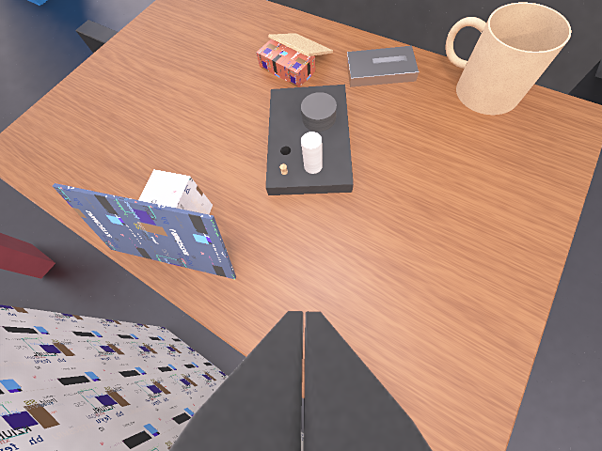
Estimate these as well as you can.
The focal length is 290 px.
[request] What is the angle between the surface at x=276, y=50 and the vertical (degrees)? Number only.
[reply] 90
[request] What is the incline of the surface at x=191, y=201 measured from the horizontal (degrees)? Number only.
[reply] 90
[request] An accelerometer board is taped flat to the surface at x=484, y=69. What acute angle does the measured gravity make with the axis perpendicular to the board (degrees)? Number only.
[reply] 90
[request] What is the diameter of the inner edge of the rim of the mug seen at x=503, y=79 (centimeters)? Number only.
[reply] 8
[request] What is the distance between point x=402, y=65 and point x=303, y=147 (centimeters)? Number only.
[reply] 24
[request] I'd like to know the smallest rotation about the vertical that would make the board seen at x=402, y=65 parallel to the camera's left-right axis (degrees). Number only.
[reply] 2
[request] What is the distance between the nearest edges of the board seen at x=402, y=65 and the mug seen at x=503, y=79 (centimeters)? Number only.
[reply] 4
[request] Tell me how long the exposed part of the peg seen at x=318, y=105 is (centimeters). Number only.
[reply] 2
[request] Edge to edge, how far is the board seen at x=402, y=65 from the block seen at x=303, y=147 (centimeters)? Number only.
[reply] 2
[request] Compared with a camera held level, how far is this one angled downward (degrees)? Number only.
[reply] 67
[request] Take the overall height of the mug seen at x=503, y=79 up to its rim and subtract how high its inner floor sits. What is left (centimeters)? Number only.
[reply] 9
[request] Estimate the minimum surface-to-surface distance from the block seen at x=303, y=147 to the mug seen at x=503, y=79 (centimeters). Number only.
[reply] 15
